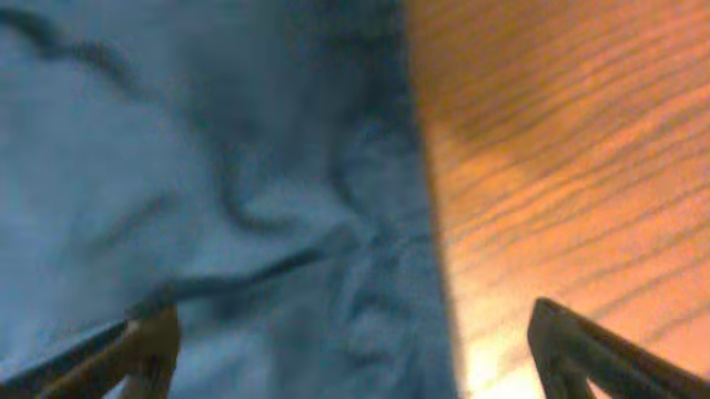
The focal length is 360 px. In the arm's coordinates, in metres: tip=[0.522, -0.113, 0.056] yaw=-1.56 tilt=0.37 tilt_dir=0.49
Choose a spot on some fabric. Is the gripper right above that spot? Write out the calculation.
Fabric: pixel (211, 151)
Spot straight below the gripper: (378, 262)
Error right in the image ≈ -0.076 m
Error up in the image ≈ 0.048 m
Image right, in the arm's axes = (cos(yaw), sin(yaw)) = (cos(-1.56), sin(-1.56)) = (0.011, -1.000)
Image up, in the arm's axes = (-sin(yaw), cos(yaw)) = (1.000, 0.011)
Move = error right · image right + error up · image up = -0.076 · (0.011, -1.000) + 0.048 · (1.000, 0.011) = (0.047, 0.077) m
Target = tip + move = (0.522, -0.113) + (0.047, 0.077) = (0.569, -0.036) m
Length of the move = √(0.047² + 0.077²) = 0.090 m
Lined up (within 0.02 m)? 0.090 ≥ 0.02, so no
